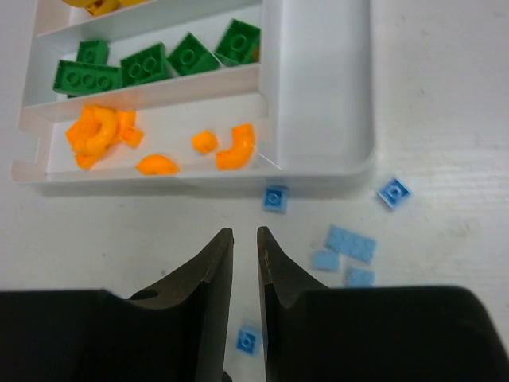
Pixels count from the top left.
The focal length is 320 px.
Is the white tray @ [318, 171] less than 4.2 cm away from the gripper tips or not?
no
